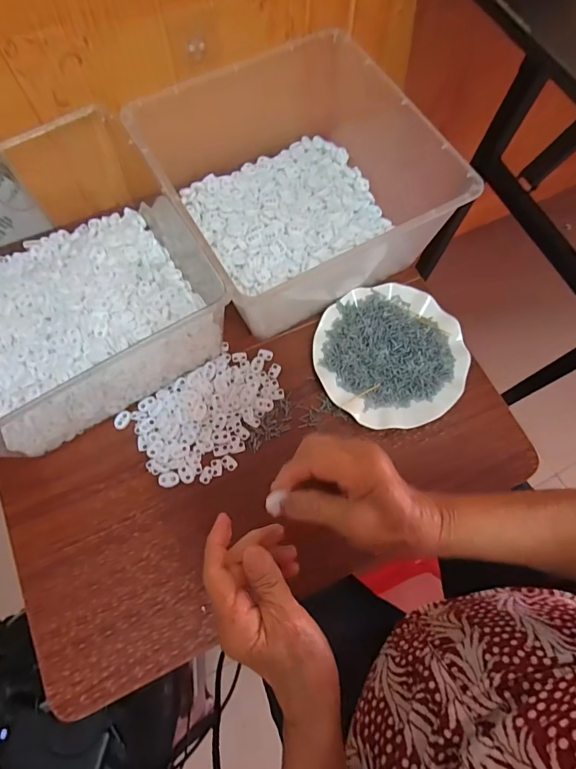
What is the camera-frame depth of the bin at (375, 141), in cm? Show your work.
Edge pixels: (245, 61), (382, 281)
Real size across the view ≈ 32.9 cm
Size in the image = √((382 − 245)² + (281 − 61)²) = 259 px
Focal length ≈ 420 px
Depth = focal length × real size ÷ size in the image = 420 × 32.9 ÷ 259 = 53.4 cm
